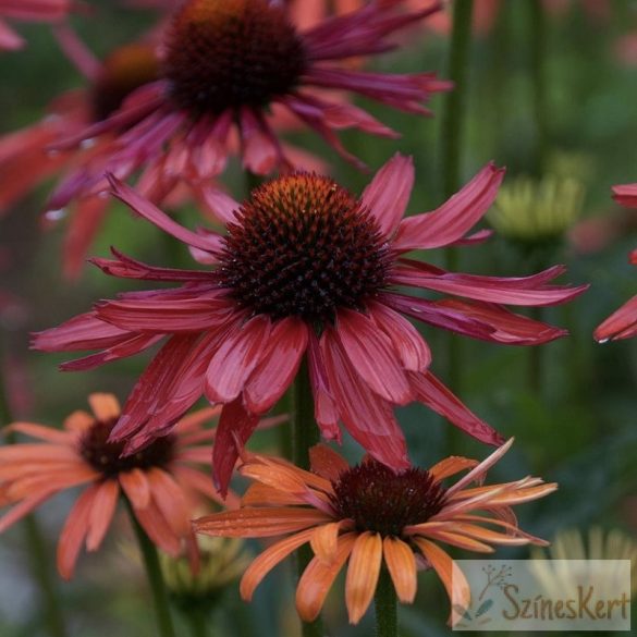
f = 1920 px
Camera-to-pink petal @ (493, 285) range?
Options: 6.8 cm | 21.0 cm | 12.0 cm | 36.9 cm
36.9 cm
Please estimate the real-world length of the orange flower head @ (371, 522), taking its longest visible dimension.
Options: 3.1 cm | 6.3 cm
6.3 cm
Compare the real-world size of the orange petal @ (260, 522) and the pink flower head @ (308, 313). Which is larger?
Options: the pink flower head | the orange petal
the pink flower head
